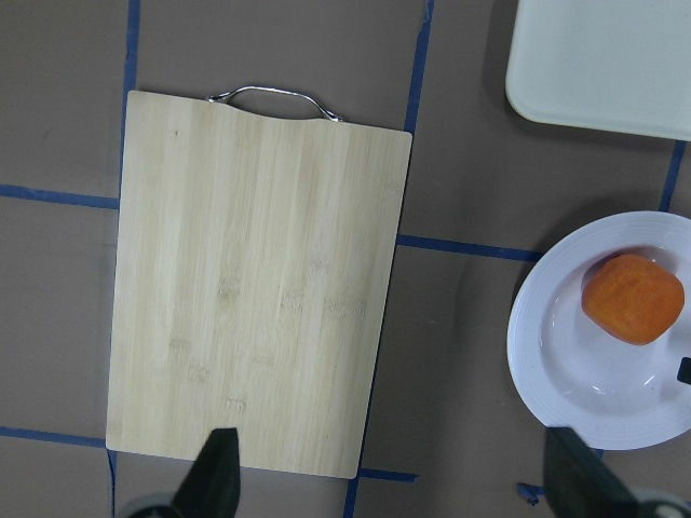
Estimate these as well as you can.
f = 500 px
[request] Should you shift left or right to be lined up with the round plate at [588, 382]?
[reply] I'm going with right.
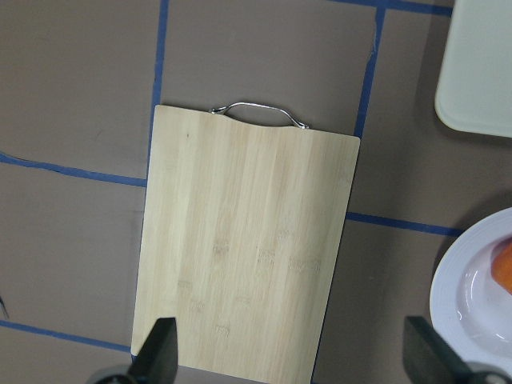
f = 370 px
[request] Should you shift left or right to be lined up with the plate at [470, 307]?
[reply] I'm going with right.
